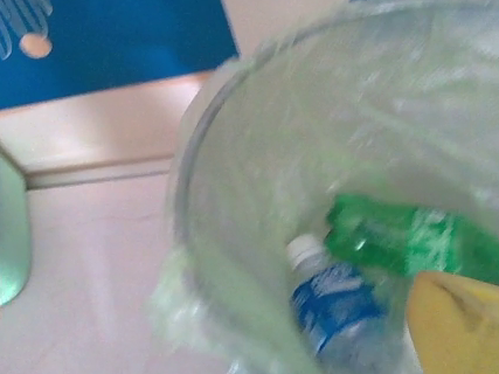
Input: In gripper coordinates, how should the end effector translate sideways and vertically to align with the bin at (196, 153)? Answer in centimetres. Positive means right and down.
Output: (-0.3, 5.9)
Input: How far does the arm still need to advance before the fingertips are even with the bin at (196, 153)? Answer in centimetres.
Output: 15.9
